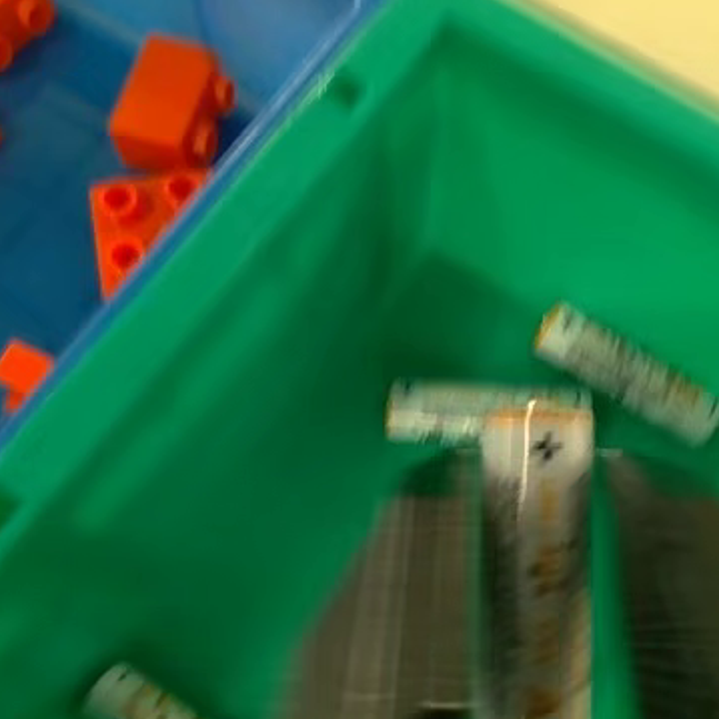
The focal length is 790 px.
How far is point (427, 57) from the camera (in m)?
0.149
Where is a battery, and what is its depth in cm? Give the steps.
Location: (597, 355)
Endpoints: (541, 322), (716, 428)
Size in pixels = sqrt((716 - 541)^2 + (428 - 322)^2) = 205 px
True size: about 5.1 cm
Distance = focal length * true size / size in pixels = 790 * 5.1 / 205 = 19.7 cm
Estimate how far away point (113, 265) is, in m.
0.197
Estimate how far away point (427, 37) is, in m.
0.146
